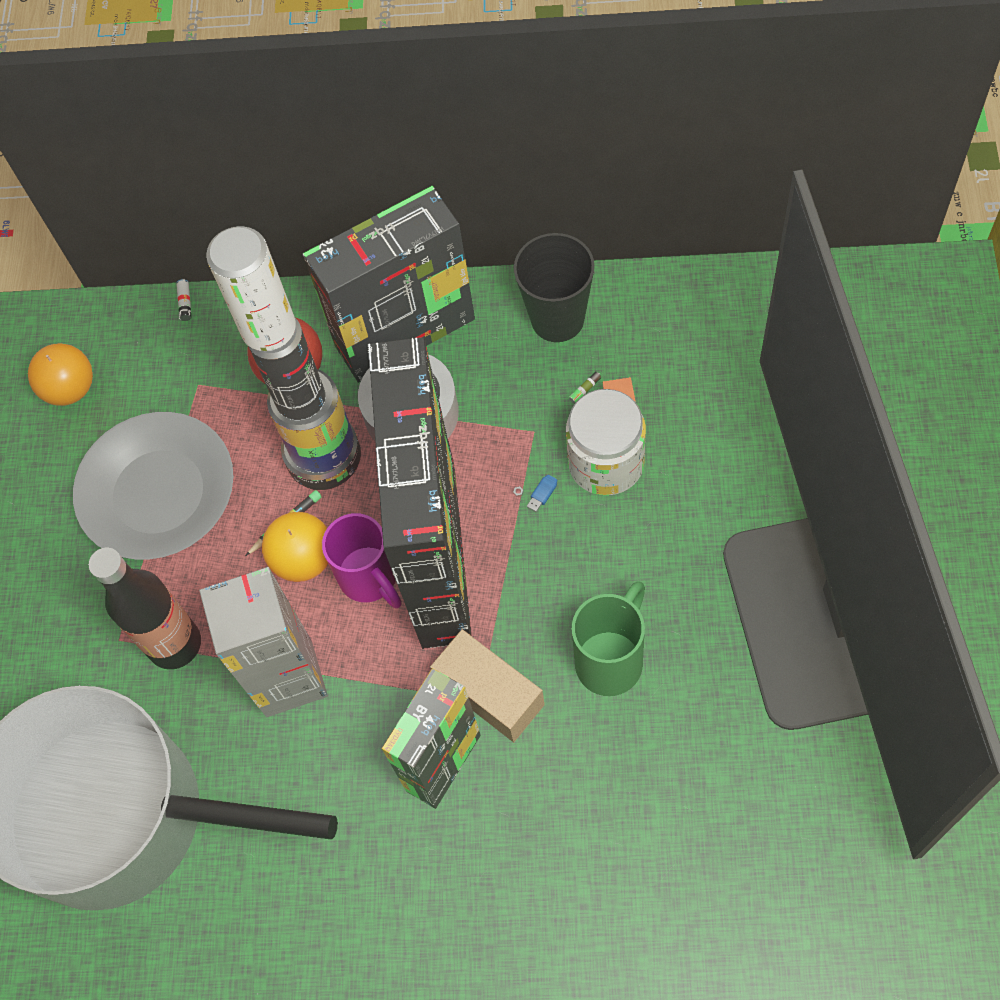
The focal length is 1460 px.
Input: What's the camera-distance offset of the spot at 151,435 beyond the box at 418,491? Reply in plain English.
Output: The distance from the camera to the spot at 151,435 exceeds that to the box at 418,491 by 0.35m.
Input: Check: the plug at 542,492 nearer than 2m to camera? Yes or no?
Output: Yes.
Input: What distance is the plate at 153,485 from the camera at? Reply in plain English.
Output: Measured from the camera, the plate at 153,485 is 1.64m away.
